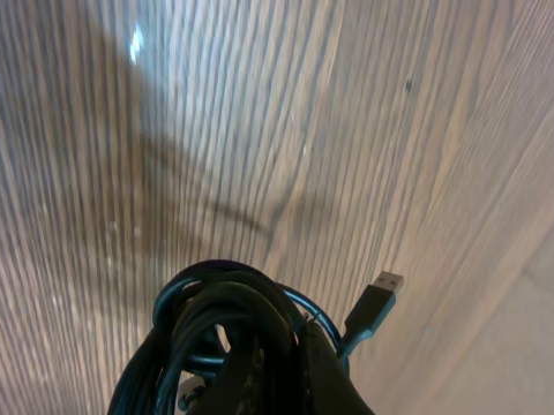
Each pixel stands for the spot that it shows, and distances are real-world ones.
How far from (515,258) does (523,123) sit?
0.736 ft

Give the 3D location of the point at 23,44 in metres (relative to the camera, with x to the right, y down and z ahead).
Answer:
(-0.076, -0.049, 0.114)

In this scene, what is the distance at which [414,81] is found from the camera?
195 millimetres

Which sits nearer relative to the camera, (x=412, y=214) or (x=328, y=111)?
(x=328, y=111)

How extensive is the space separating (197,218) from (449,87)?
15.7 cm

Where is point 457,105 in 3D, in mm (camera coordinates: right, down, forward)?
(109, -62, 222)

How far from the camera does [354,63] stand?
17.2 cm

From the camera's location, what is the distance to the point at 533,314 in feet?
1.518

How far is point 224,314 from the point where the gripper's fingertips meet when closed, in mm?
19

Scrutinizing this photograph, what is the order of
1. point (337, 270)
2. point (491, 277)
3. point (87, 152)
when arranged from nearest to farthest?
point (87, 152) < point (337, 270) < point (491, 277)

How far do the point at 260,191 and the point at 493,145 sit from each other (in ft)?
0.614

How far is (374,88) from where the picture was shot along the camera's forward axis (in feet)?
0.609

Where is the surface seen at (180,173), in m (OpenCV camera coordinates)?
(-0.041, -0.015, 0.163)

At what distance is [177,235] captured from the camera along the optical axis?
0.181 metres

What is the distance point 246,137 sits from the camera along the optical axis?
0.168 metres

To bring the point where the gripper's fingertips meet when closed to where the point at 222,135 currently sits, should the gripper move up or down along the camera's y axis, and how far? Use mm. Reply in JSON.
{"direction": "up", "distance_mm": 65}

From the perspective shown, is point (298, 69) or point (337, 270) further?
point (337, 270)

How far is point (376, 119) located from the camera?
0.198 meters

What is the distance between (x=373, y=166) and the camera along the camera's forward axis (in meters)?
0.218

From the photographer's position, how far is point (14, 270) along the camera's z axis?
15.3cm

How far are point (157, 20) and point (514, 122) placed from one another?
25.1 cm

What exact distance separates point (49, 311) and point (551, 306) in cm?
52.2

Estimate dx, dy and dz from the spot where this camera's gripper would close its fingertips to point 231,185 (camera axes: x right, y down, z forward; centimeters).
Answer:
(-2.3, -4.5, 8.4)

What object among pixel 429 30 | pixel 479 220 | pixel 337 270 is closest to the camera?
pixel 429 30

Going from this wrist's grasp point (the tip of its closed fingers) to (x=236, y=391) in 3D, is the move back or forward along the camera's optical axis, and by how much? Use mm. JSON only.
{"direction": "back", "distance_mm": 35}

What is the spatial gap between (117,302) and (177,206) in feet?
0.198

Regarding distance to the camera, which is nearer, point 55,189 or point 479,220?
point 55,189
